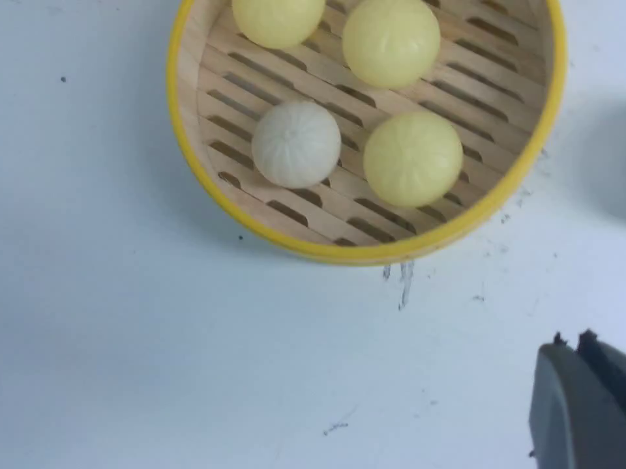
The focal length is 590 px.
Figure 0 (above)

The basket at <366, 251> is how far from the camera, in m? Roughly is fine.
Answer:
0.33
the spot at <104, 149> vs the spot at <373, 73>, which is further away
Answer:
spot at <104, 149>
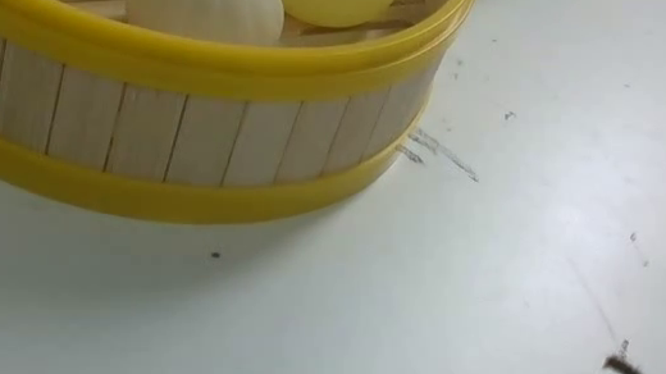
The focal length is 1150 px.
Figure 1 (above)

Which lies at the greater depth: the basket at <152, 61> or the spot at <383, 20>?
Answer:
spot at <383, 20>
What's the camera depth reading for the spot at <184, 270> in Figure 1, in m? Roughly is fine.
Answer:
0.34
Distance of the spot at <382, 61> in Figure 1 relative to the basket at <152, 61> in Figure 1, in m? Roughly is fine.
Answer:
0.07
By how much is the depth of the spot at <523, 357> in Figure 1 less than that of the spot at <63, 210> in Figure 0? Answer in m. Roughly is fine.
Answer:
0.09
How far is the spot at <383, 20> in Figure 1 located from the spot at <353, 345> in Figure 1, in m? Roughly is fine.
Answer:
0.13
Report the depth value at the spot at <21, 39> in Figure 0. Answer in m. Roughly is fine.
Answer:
0.47
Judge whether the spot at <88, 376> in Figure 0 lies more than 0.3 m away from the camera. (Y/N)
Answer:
Y.
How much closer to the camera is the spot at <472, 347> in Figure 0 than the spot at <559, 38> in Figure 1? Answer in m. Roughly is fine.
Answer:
0.15
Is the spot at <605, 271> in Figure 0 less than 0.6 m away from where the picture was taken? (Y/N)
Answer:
Y.
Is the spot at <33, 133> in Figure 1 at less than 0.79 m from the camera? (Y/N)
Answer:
Y.
